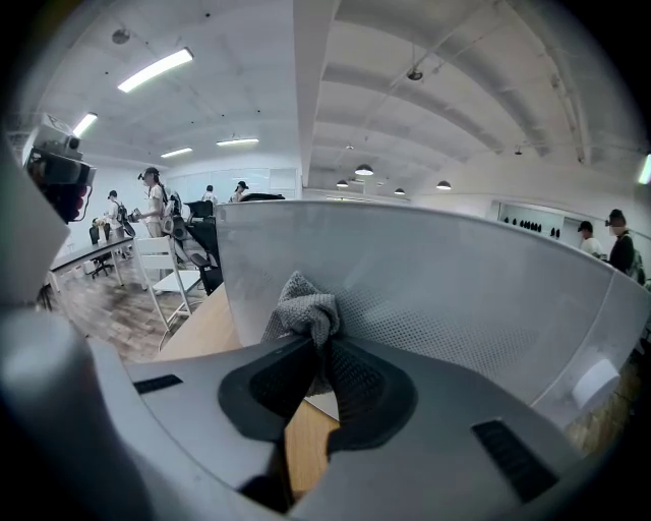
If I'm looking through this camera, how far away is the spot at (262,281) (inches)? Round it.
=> about 6 inches
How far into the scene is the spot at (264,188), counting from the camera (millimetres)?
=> about 4952 millimetres
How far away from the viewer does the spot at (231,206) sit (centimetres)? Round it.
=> about 16 centimetres
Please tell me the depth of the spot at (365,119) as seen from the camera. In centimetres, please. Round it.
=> about 313 centimetres
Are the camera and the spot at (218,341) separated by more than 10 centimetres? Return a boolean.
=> true
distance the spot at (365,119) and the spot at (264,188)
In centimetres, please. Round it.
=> about 383 centimetres
